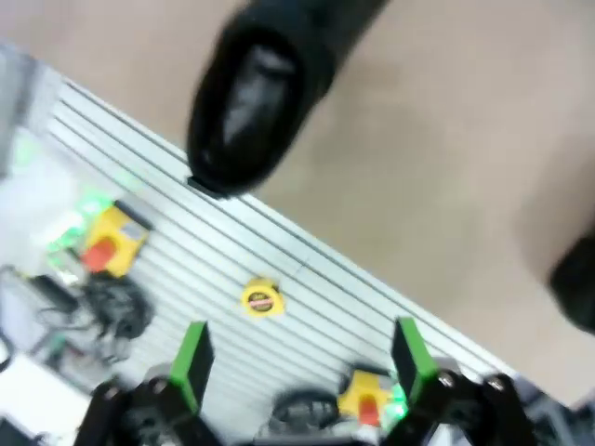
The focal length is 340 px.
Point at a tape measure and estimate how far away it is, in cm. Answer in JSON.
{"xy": [261, 296], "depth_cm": 49.7}
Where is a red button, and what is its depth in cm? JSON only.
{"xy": [96, 257], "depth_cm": 39.7}
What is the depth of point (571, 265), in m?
0.274
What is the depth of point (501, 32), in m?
0.214
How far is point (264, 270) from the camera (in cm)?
49.8
